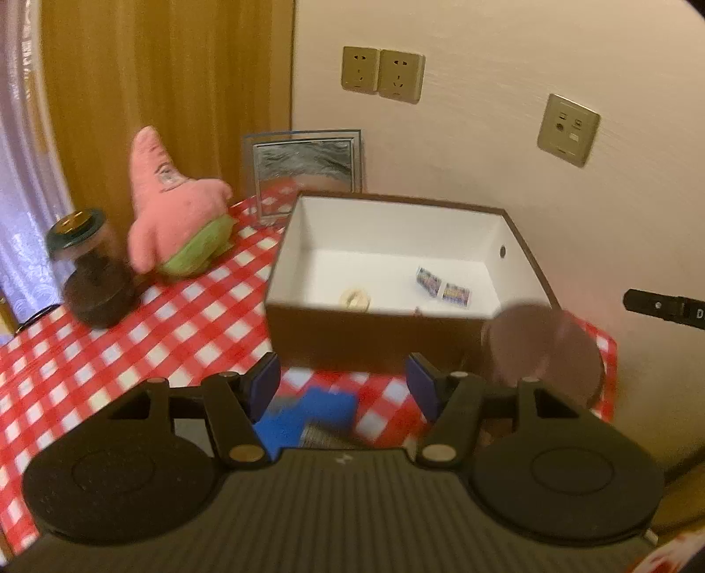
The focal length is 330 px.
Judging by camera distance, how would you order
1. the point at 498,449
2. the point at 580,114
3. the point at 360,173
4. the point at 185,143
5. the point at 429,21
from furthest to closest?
the point at 360,173 → the point at 185,143 → the point at 429,21 → the point at 580,114 → the point at 498,449

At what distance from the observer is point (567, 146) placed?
1.245 ft

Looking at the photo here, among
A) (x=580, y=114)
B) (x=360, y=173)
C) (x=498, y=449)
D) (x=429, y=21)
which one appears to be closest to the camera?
(x=498, y=449)

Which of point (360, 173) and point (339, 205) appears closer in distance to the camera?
point (339, 205)

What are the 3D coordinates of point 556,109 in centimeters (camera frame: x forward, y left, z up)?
(36.1, -31.2, 25.0)

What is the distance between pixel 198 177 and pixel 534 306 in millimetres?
596

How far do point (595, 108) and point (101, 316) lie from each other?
78.0cm

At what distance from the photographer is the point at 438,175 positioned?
55.4cm

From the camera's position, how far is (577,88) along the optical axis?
0.322 metres

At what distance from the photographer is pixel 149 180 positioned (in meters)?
0.428

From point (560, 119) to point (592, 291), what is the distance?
0.294 metres

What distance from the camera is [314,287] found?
0.499 m

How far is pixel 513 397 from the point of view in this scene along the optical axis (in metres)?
0.078

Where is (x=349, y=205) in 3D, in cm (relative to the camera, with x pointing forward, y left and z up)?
(50.6, -0.7, 11.6)

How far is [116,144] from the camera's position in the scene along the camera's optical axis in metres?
0.400

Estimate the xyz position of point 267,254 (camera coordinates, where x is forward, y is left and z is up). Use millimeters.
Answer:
(555, 133, 42)

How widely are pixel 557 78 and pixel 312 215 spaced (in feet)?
1.471

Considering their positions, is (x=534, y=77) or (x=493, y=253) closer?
(x=534, y=77)

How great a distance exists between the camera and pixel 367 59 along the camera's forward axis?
1.659 feet

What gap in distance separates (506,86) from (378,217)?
303 millimetres

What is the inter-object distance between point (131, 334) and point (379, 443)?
0.372 metres

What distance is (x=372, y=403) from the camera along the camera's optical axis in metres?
0.365
